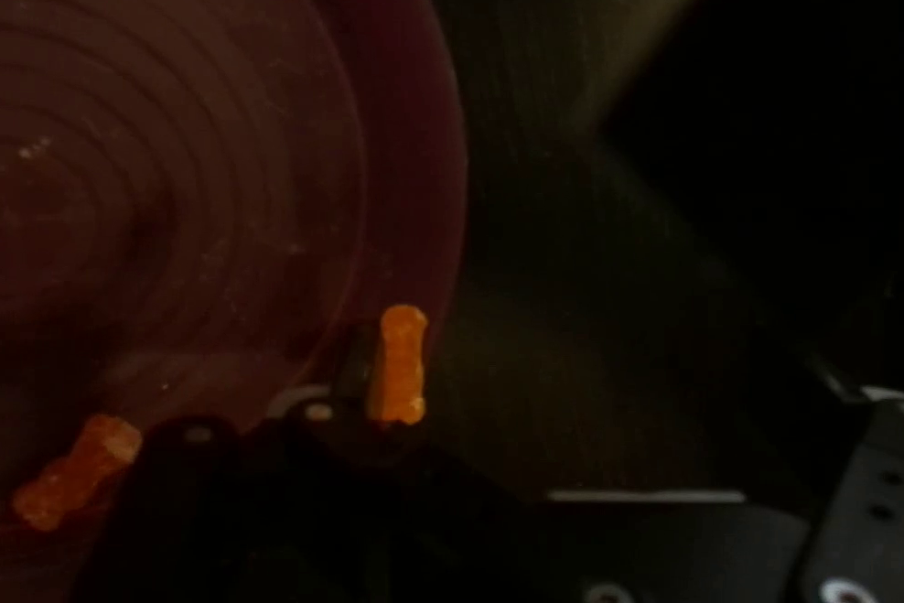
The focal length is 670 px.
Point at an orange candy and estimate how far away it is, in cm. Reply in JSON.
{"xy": [102, 455], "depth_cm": 15.1}
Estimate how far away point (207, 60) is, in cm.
13.9
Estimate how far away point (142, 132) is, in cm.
13.8
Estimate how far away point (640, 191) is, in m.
0.210
